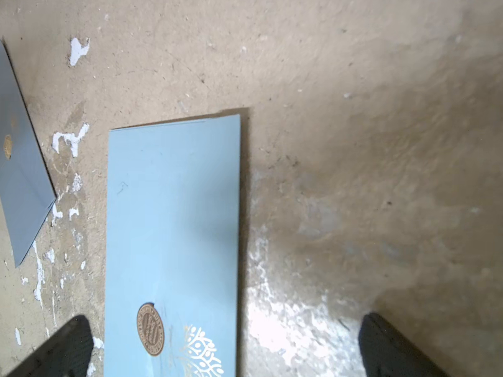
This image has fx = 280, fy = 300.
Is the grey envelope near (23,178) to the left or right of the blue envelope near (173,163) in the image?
left
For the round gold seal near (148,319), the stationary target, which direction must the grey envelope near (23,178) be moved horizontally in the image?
right
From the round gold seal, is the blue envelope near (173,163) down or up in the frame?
up
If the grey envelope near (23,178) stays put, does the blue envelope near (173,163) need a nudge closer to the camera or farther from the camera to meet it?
farther
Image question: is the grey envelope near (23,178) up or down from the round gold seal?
up
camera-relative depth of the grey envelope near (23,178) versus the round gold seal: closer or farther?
farther
